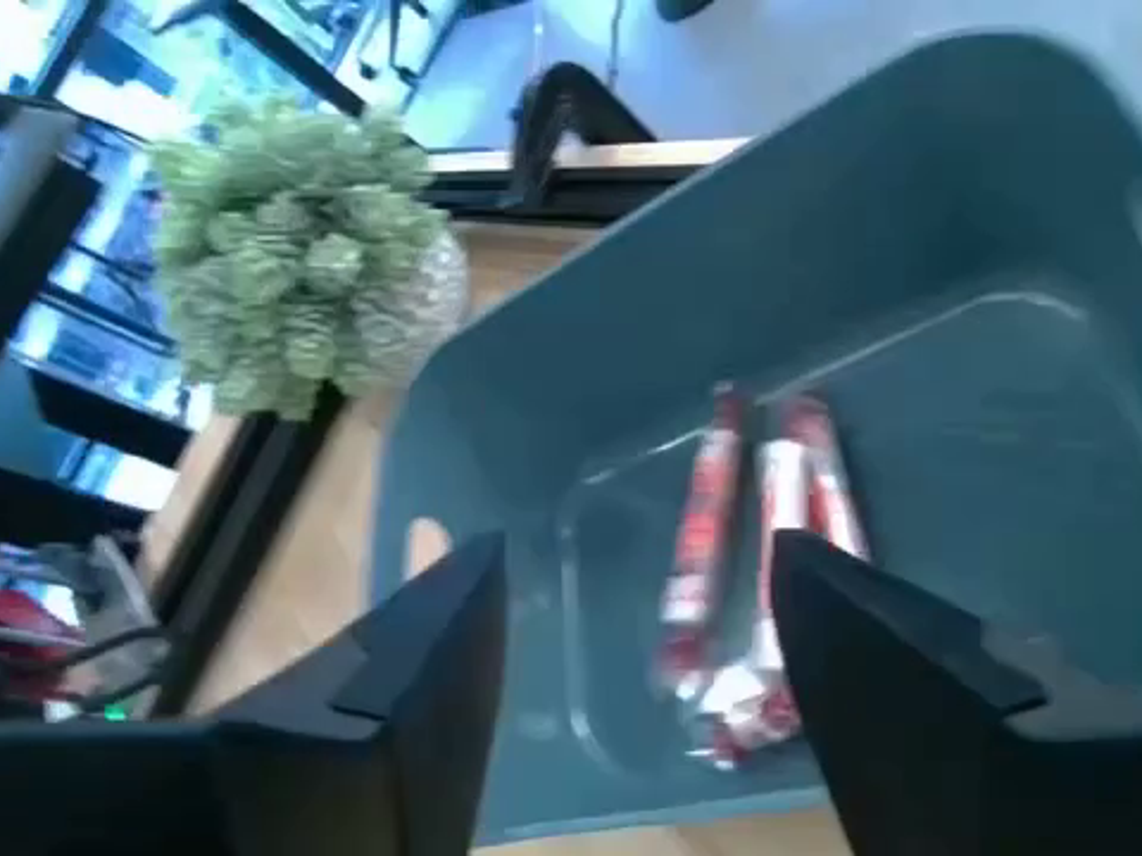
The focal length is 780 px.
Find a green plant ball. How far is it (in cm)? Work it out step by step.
Pixel: (289, 286)
Opposite edges: (241, 99), (352, 396)
Size in the image = sqrt((352 - 241)^2 + (396 - 99)^2) = 317 px
Actual size: about 13.0 cm
Distance from the camera = focal length * actual size / size in the image = 780 * 13.0 / 317 = 32.0 cm
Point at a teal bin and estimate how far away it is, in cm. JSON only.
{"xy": [943, 217], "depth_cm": 20.0}
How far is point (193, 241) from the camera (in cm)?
31.1
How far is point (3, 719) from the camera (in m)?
0.38
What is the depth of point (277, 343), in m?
0.30
